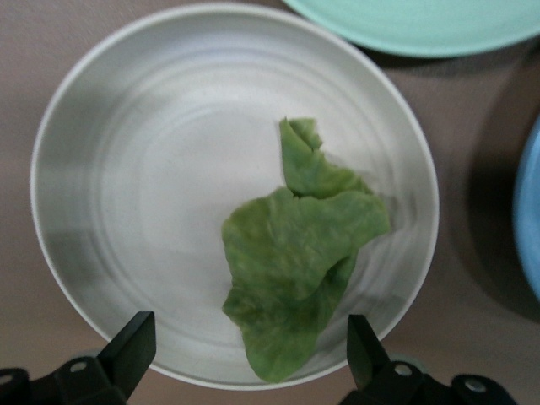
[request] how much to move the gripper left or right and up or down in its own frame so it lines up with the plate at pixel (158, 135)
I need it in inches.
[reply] 1.9 in to the left, 3.9 in up
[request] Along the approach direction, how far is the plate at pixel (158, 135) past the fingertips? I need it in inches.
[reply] 0.5 in
